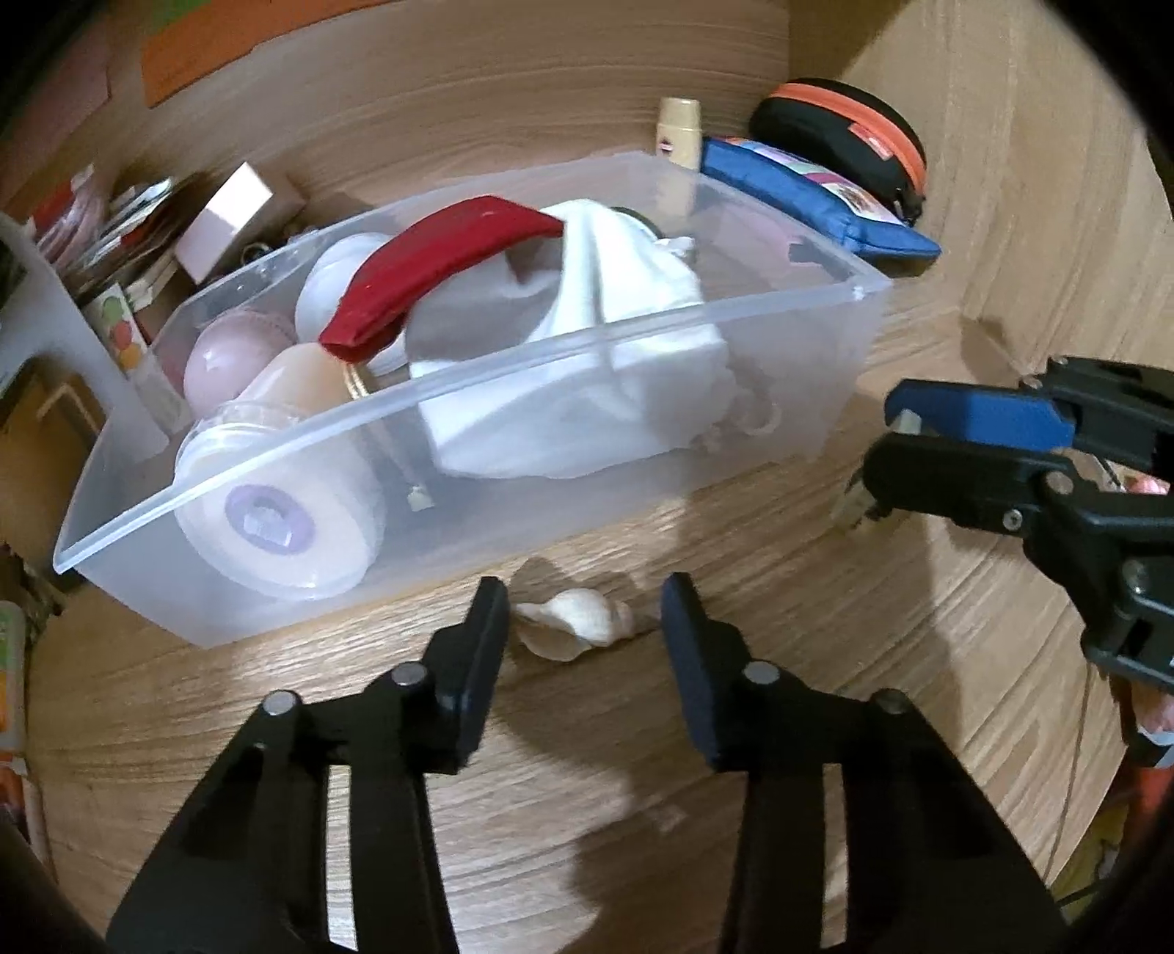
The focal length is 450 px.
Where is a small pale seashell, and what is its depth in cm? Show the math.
Location: (577, 622)
Edges: (518, 639), (632, 608)
Apparent size = √((632 - 518)² + (639 - 608)²) = 118 px
Actual size ≈ 3.2 cm
Depth = focal length × actual size / apparent size = 450 × 3.2 / 118 = 12.2 cm
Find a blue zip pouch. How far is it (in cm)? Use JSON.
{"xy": [815, 199], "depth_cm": 21.1}
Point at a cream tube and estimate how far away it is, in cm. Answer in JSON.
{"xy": [679, 133], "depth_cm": 25.9}
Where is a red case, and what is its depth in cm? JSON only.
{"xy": [441, 265], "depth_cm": 9.2}
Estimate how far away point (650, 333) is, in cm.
8.7
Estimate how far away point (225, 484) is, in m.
0.072
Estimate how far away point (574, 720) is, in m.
0.107
